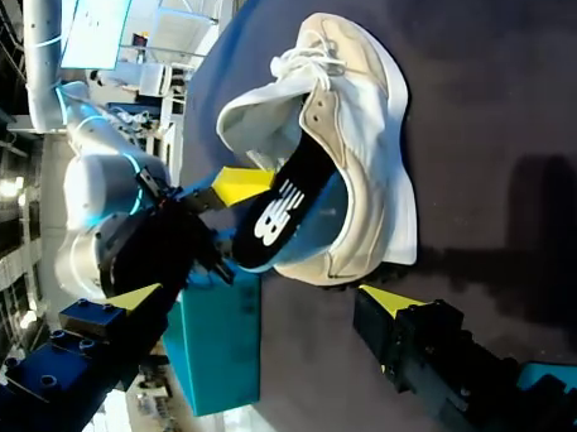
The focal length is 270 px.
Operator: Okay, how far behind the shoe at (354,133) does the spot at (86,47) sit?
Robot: 1.049 meters
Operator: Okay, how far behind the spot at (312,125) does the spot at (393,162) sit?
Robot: 0.041 meters
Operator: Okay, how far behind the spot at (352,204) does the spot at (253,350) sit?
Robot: 0.274 meters
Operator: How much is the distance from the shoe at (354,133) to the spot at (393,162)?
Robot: 0.056 meters
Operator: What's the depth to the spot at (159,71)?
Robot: 2.915 meters
